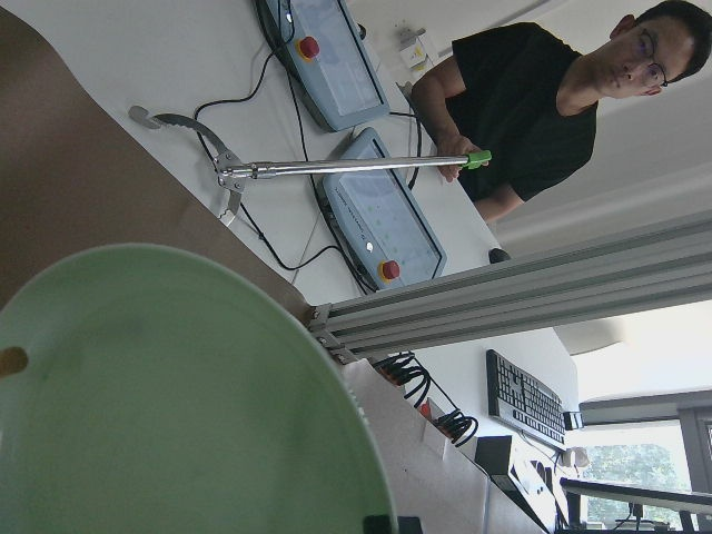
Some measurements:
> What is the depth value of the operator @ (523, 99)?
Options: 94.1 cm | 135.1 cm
135.1 cm
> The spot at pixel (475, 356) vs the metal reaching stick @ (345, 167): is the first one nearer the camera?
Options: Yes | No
No
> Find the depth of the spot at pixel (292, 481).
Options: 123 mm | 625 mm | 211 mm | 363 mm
211 mm
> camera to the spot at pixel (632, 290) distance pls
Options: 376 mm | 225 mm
376 mm
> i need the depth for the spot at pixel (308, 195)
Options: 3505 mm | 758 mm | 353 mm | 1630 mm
758 mm
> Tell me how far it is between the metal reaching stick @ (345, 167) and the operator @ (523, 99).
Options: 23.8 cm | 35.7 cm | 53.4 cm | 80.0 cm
80.0 cm
